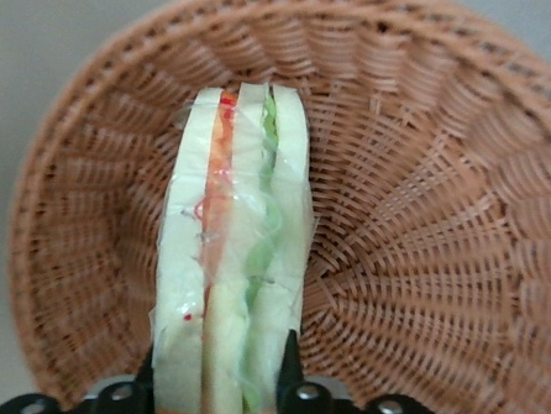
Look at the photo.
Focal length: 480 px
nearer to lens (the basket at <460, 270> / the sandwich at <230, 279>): sandwich
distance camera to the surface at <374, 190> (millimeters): 245
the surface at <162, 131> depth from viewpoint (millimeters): 256
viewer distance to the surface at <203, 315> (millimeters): 137
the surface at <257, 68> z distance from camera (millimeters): 232
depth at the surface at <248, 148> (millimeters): 155
